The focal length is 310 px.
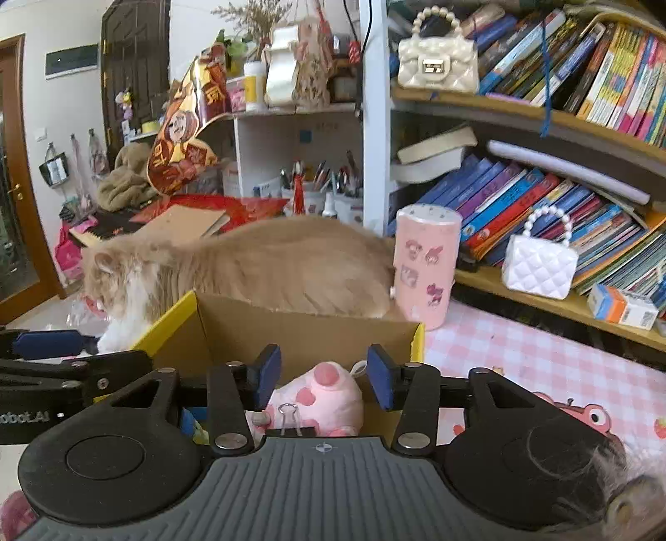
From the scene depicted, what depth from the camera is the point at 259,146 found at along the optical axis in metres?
0.77

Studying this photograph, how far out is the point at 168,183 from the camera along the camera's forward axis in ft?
2.61

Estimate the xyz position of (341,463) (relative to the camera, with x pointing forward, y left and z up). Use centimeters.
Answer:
(5.1, -0.4, -3.5)

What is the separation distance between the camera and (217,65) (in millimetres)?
677

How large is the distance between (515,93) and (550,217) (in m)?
0.20

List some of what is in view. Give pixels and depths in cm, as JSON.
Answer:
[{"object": "clip", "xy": [291, 425], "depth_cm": 23.7}, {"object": "plush pig", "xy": [329, 400], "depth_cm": 24.6}, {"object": "box", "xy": [300, 333], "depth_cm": 29.3}, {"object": "pink cylinder tin", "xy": [425, 266], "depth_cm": 37.7}, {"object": "pink checked cloth", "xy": [520, 354], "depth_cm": 36.3}, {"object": "white purse", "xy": [539, 266], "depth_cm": 39.2}]

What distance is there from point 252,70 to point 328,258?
529 millimetres

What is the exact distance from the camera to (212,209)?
0.71m

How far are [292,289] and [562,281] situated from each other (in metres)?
0.41

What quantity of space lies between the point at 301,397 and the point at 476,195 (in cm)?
43.5

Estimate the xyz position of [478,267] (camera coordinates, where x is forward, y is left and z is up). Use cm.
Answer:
(50.0, -27.8, 1.5)

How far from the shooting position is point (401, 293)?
1.371ft

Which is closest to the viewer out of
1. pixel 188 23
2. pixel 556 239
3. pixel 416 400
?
pixel 416 400

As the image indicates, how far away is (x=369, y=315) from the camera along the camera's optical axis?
401 mm

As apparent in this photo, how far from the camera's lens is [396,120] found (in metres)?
0.47

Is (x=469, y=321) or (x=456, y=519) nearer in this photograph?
(x=456, y=519)

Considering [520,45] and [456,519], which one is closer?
[456,519]

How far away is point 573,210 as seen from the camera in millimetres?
374
